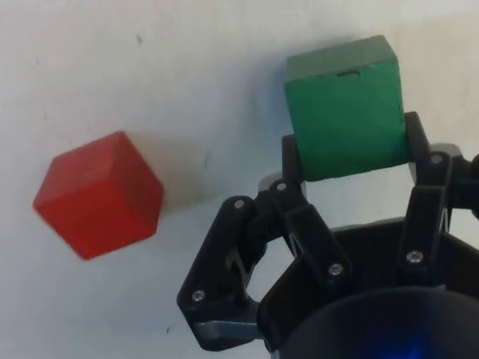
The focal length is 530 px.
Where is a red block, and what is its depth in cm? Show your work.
Location: (99, 196)
Edge pixels: (45, 220), (154, 175)
Size in pixels = √((154 - 45)² + (220 - 175)²) = 118 px
True size ≈ 7.0 cm
Distance from the camera = focal length × true size / size in pixels = 530 × 7.0 / 118 = 31.4 cm
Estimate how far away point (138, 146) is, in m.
0.328
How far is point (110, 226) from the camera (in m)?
0.304
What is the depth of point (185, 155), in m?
0.334
